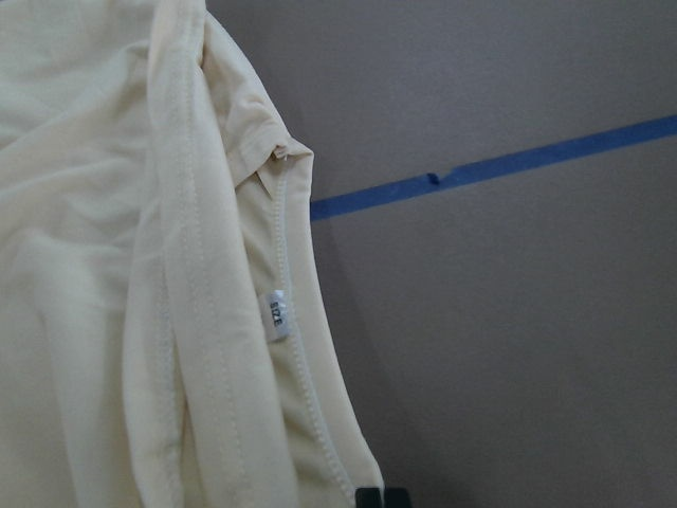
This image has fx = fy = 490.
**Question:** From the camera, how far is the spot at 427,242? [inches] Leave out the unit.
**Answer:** 8.4

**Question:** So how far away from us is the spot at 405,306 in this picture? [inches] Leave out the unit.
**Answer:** 8.0

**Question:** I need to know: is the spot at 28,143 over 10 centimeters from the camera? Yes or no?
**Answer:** Yes

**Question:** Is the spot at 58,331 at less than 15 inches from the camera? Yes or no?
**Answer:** Yes

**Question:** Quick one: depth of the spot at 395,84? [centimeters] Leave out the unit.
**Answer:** 25.1

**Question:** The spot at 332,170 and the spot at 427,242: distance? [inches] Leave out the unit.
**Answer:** 2.3

